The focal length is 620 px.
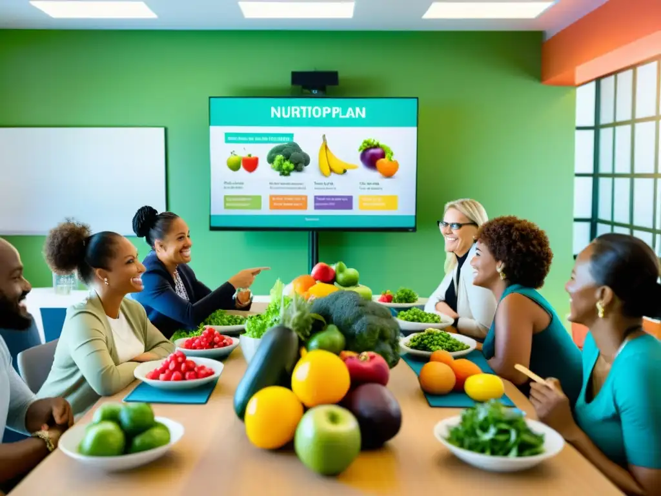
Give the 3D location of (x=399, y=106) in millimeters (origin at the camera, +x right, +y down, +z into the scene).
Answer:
(510, -1052, 4574)

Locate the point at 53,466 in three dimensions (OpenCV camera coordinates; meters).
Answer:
(-0.53, 0.42, 1.18)

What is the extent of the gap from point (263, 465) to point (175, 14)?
391 centimetres

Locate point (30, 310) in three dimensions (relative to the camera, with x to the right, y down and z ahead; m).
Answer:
(-1.95, 0.41, 4.00)

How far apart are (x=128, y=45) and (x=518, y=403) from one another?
4.31m

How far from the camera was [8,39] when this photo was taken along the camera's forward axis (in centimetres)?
481

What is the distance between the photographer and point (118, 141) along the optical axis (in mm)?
4828

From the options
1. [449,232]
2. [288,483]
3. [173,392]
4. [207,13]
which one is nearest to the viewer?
[288,483]

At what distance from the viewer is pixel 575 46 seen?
4.29m

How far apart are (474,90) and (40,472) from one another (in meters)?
4.37

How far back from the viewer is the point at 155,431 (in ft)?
3.87

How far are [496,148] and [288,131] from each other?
1657 millimetres

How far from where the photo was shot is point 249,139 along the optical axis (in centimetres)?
461

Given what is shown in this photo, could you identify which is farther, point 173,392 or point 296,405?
point 173,392

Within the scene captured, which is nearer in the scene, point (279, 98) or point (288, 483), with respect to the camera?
point (288, 483)

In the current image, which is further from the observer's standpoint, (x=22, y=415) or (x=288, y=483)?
(x=22, y=415)

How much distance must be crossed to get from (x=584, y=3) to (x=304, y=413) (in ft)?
12.5

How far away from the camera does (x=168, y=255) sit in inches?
110

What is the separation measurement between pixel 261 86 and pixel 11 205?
2184 millimetres

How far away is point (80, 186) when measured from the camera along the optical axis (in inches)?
191

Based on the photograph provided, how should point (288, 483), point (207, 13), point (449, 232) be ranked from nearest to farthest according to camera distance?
point (288, 483), point (449, 232), point (207, 13)

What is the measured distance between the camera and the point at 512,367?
1878 mm

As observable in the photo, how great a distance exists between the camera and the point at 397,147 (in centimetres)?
459
